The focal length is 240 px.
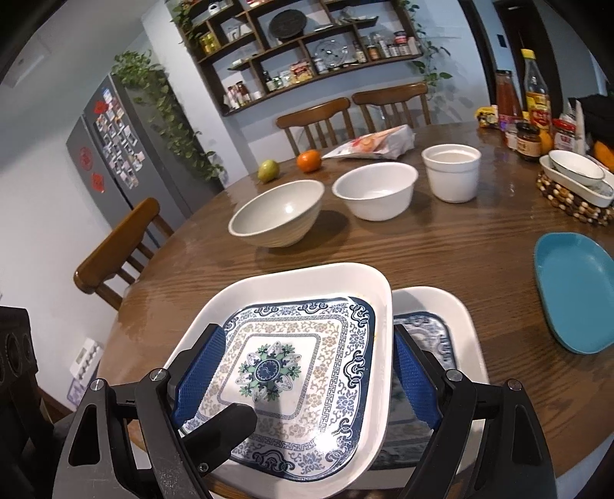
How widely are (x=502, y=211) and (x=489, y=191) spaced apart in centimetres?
5.5

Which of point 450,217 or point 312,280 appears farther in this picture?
point 450,217

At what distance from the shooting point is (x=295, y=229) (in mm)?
273

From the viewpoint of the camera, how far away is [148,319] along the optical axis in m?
0.324

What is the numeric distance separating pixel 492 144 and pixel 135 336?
800 millimetres

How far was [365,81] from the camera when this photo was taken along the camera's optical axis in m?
1.053

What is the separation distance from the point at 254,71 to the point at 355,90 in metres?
0.598

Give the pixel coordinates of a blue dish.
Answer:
(576,296)

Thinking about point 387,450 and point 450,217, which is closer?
point 387,450

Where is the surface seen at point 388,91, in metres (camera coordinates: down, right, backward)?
(-0.889, 0.434, -0.945)

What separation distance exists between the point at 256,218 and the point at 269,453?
0.316 m

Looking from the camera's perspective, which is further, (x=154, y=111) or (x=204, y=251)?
(x=154, y=111)

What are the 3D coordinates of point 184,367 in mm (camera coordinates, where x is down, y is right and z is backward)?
(39, -45, -74)

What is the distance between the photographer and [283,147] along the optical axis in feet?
4.747

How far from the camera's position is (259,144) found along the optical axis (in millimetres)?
1456

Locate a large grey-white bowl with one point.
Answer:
(280, 217)

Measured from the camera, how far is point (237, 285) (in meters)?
0.182

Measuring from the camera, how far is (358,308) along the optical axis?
5.62 inches

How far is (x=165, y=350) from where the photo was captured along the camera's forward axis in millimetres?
251

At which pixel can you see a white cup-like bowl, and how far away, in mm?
(452, 170), 226 mm

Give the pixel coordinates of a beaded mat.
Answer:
[568,200]
